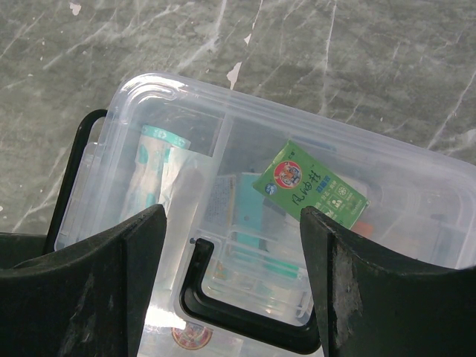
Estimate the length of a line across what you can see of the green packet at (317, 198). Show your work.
Actual size ≈ 5.5 cm
Opposite edges: (271, 163), (352, 225)
Size in the image = sqrt((352 - 271)^2 + (225 - 163)^2) = 102 px
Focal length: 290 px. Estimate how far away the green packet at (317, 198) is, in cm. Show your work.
Depth = focal length * actual size / size in the image = 290 * 5.5 / 102 = 15.6 cm
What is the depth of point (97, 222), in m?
0.17
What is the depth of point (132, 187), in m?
0.16
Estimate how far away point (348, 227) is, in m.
0.16
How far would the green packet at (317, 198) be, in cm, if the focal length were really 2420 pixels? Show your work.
Depth = focal length * actual size / size in the image = 2420 * 5.5 / 102 = 130.5 cm
